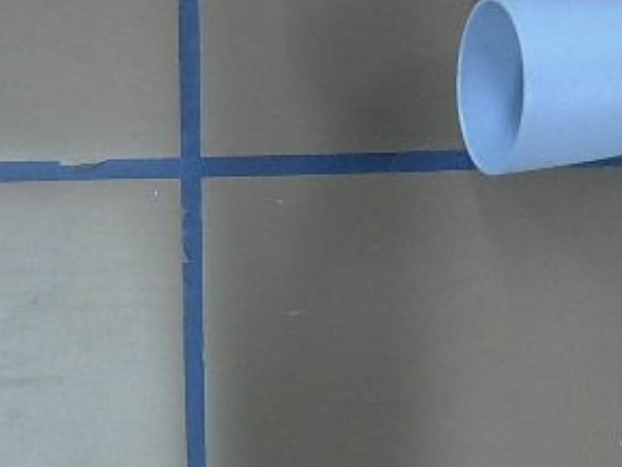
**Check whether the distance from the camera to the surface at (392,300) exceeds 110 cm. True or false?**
false

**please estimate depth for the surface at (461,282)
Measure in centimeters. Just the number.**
51.2

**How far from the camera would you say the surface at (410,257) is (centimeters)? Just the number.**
50.7

